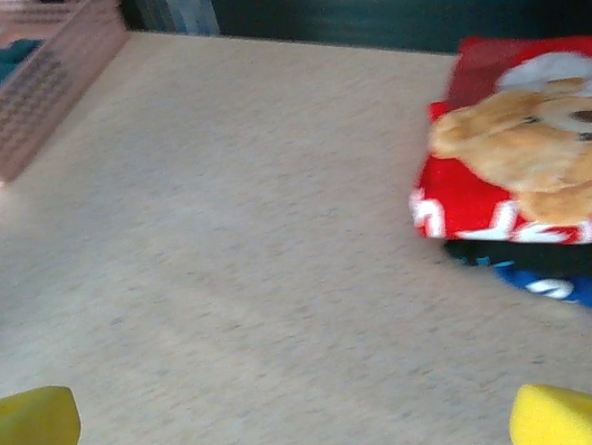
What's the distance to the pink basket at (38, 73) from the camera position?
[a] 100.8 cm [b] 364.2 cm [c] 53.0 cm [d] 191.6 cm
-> [c] 53.0 cm
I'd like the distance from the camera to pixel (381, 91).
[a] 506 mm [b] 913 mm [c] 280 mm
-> [a] 506 mm
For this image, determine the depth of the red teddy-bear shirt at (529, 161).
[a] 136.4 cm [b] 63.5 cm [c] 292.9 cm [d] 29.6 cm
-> [d] 29.6 cm
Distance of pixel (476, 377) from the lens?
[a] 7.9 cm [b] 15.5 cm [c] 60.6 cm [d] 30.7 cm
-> [d] 30.7 cm
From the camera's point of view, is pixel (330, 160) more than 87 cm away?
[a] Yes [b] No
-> [b] No
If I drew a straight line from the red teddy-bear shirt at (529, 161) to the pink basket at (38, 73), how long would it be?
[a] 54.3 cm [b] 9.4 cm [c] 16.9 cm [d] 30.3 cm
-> [a] 54.3 cm
